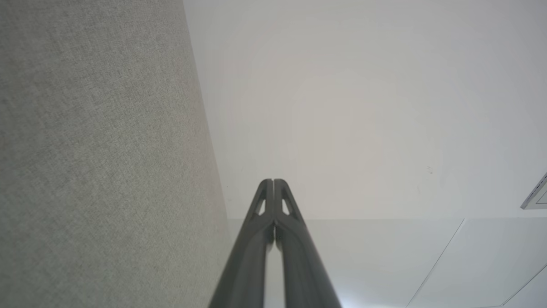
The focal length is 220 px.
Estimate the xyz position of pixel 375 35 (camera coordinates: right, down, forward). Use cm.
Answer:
(20.3, -23.5, 44.3)

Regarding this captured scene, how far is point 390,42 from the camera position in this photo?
0.446m

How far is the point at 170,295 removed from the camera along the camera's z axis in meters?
0.246

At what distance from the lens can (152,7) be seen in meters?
0.245

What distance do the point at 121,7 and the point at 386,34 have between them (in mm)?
449

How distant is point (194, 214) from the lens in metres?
0.334

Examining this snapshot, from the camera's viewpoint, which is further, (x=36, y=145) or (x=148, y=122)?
(x=148, y=122)

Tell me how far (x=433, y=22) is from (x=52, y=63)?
577mm

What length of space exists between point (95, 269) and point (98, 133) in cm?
9.9

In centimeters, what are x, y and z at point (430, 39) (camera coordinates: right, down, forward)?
(31.7, -23.2, 44.2)

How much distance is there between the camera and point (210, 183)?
1.414 ft

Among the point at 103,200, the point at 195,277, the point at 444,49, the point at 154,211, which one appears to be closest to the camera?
the point at 103,200

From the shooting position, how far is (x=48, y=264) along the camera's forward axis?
12.2cm

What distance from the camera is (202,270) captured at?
35.1cm

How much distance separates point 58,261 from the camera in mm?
128

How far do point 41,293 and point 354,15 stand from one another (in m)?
0.551

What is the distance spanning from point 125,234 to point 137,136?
0.086 metres

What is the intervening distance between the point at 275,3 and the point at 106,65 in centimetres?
36.5

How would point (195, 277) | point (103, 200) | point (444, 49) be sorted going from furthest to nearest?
point (444, 49)
point (195, 277)
point (103, 200)

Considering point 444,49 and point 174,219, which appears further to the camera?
point 444,49

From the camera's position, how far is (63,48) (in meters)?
0.137

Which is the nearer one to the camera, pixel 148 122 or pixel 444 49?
pixel 148 122

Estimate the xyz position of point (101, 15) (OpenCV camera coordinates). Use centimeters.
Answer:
(-13.0, -10.5, 16.7)
